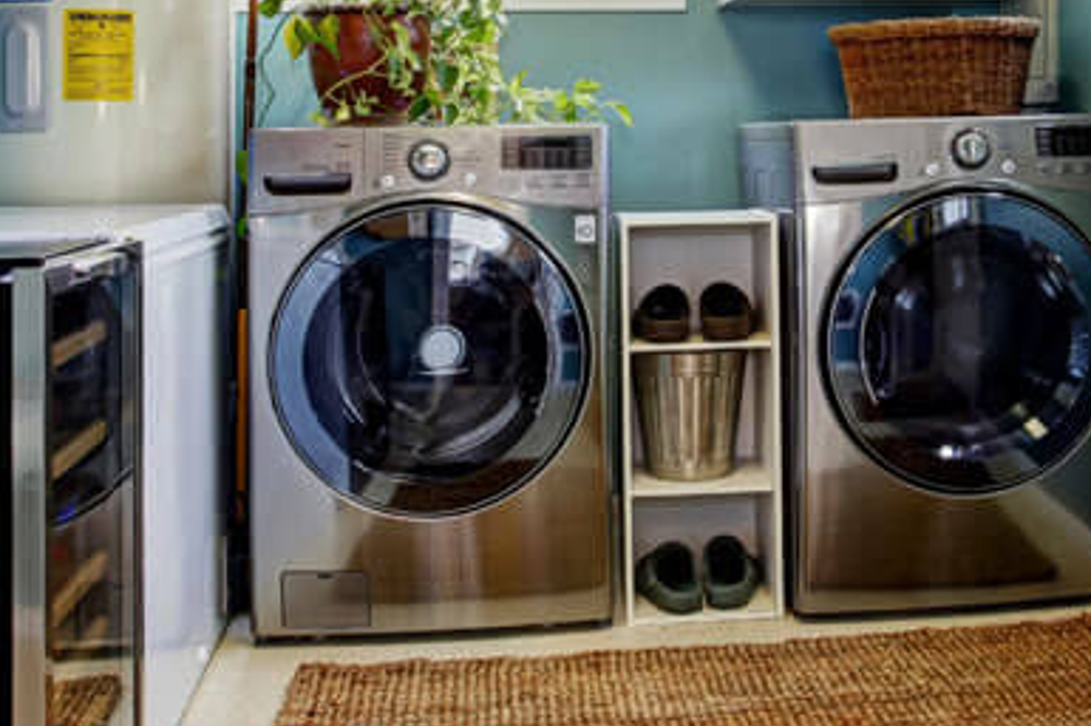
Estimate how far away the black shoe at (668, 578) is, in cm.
218.0
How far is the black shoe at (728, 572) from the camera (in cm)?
218.8
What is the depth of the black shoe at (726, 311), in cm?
217.0
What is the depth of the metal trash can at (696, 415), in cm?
216.8
